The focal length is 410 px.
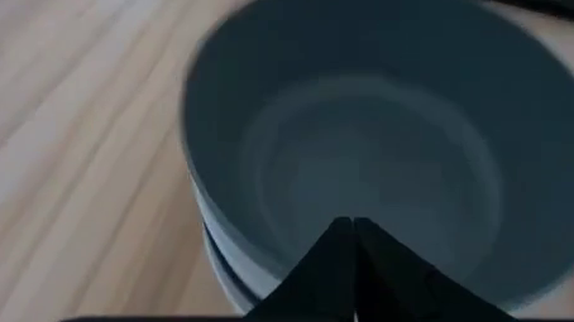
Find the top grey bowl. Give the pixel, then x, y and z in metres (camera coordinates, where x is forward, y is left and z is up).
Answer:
(395, 155), at (0.208, -0.056, 0.003)

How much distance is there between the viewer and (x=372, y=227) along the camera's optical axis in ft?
0.316

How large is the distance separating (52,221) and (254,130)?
0.140 meters

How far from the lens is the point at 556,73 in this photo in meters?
0.174

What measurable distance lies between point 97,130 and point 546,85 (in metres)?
0.277

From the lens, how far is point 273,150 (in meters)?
0.201

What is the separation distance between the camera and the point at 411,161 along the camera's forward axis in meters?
0.207

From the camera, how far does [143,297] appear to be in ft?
0.739

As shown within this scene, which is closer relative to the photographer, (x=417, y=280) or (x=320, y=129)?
(x=417, y=280)

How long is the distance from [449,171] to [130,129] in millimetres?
219

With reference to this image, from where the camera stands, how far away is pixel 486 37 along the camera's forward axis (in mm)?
196

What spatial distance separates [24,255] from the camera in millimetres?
233

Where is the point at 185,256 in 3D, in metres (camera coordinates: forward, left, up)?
(0.243, 0.059, -0.056)

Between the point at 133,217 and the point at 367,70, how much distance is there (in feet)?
0.539

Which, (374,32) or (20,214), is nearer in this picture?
(374,32)

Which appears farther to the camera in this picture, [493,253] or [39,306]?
[39,306]

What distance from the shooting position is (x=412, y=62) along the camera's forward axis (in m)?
0.216

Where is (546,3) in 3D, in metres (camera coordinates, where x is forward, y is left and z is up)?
(0.519, -0.346, 0.211)
